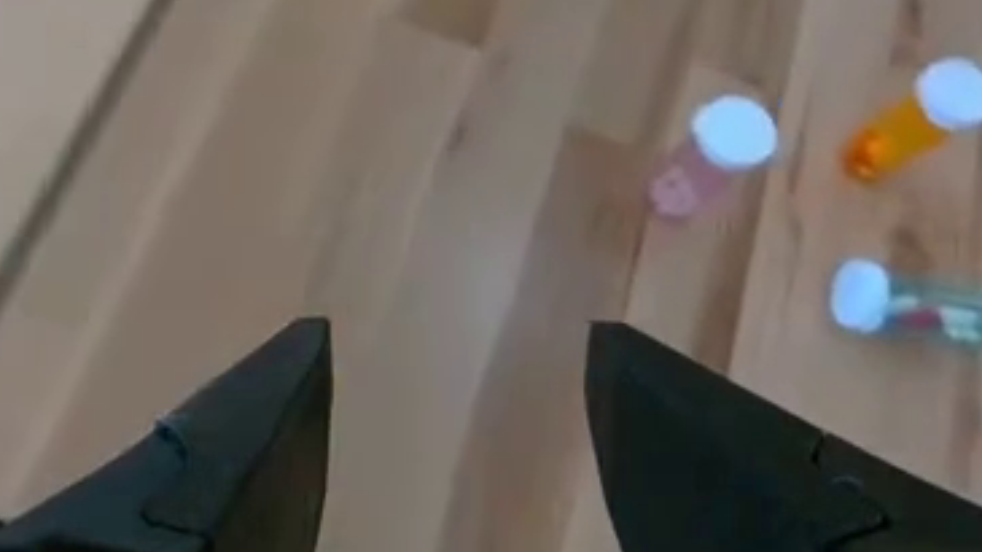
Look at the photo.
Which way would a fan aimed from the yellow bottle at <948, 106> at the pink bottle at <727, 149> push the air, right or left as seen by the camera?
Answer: left
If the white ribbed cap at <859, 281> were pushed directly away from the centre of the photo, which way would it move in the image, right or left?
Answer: right
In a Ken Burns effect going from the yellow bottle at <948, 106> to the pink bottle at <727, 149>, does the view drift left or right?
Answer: left
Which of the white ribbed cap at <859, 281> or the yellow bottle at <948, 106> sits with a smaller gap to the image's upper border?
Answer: the yellow bottle
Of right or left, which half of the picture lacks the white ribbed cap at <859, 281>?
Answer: left
